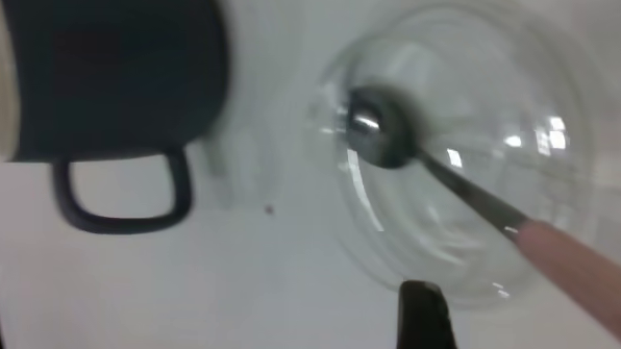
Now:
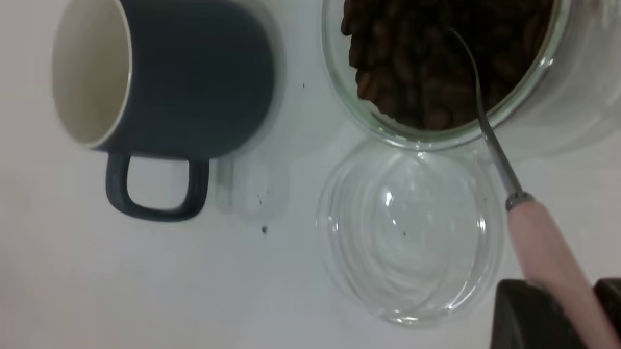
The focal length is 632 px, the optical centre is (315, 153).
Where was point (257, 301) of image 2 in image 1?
[288, 303]
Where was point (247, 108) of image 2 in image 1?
[197, 62]
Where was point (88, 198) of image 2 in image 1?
[118, 251]
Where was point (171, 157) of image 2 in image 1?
[128, 154]
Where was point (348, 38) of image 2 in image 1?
out of view
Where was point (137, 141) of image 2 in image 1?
[58, 130]
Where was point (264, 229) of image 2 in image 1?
[269, 209]
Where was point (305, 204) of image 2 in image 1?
[299, 157]
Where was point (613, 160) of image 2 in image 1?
out of view
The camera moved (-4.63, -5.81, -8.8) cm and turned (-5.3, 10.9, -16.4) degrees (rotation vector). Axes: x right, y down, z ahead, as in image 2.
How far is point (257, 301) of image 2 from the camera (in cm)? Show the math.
Same point in image 1: (288, 303)
Lens distortion: small
Without the rotation = (288, 303) rotated by (5.3, -10.9, 16.4) degrees = (134, 216)
Disparity in x = 134 - 257 = -123 px
Pixels from centre = 134 - 315 = -181 px
Depth = (focal length * move right - pixels from centre * move ahead) / disparity = (632 * (-4.63) - (-181) * (-8.8)) / (-123) = (-2926.16 - 1592.8) / (-123) = -4518.96 / (-123) = 36.7 cm
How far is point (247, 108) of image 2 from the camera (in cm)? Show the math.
Same point in image 1: (197, 62)
Lens distortion: small
Without the rotation = (197, 62) rotated by (5.3, -10.9, 16.4) degrees = (106, -54)
Disparity in y = -54 - 108 = -162 px
Pixels from centre = -54 - 153 = -207 px
Depth = (focal length * move down - pixels from centre * move ahead) / disparity = (632 * (-5.81) - (-207) * (-8.8)) / (-162) = (-3671.92 - 1821.6) / (-162) = -5493.52 / (-162) = 33.9 cm
